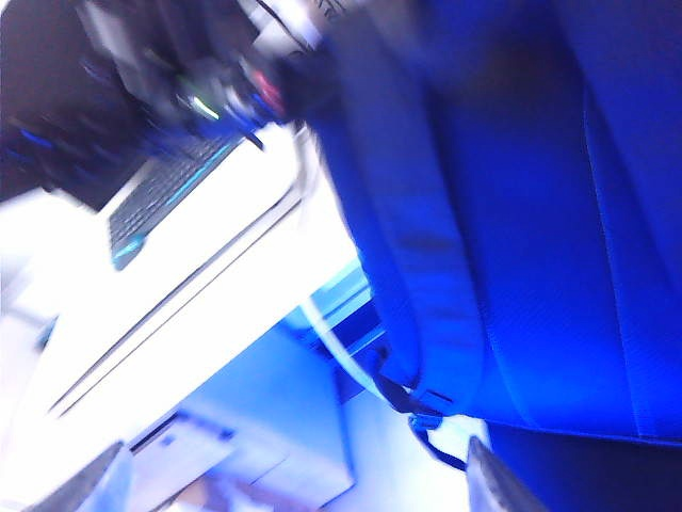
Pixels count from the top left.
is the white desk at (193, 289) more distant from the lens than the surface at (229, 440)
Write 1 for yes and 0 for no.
0
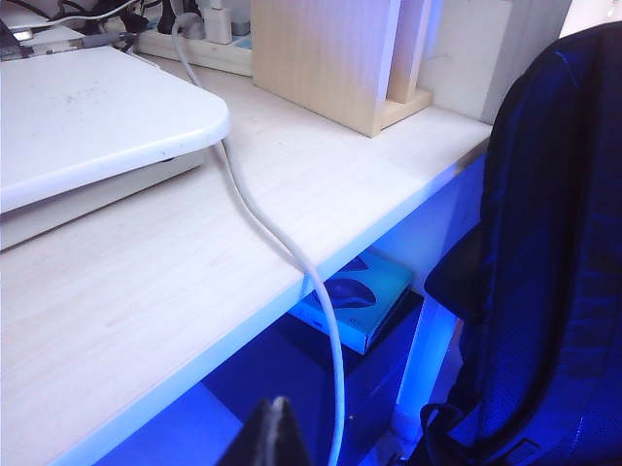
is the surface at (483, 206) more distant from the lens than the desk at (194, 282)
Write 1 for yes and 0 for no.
1
